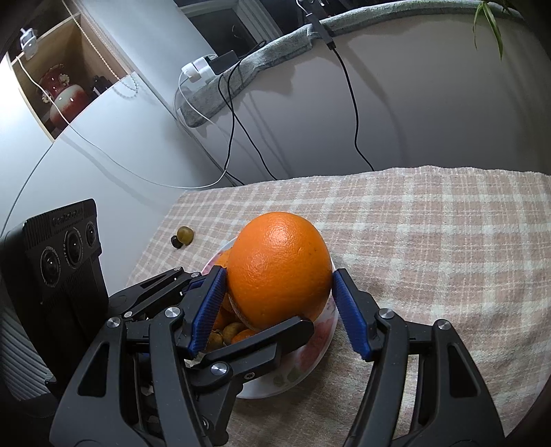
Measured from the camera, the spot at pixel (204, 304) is eight centimetres away.
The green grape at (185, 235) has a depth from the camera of thirty-seven centimetres.
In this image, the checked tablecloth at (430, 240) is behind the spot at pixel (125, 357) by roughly eleven centimetres.
